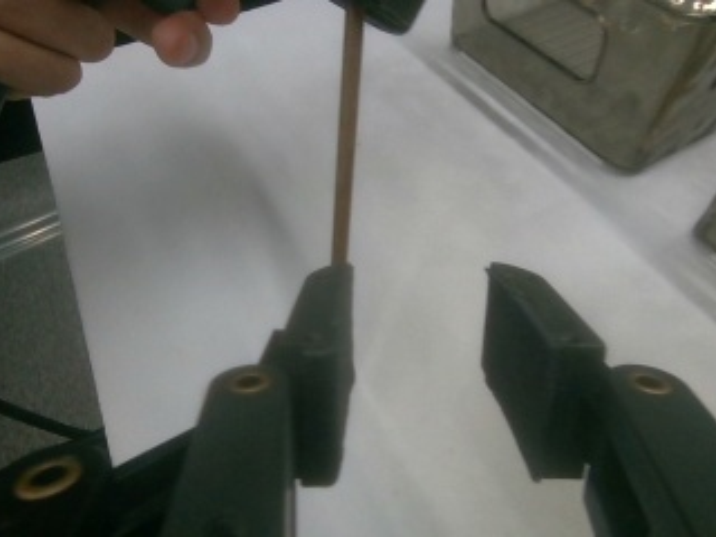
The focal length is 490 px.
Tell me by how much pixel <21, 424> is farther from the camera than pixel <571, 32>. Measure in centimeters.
Around 67.0cm deeper.
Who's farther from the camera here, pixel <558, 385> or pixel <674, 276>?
Pixel <674, 276>, it's more distant.
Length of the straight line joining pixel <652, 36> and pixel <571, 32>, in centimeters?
I get 4.2cm.
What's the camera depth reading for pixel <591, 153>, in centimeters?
Depth: 23.9cm.
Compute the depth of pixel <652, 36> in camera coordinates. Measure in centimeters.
Maybe 18.2cm.
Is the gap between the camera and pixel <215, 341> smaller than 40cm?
Yep
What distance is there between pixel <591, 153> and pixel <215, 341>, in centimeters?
About 19.9cm.
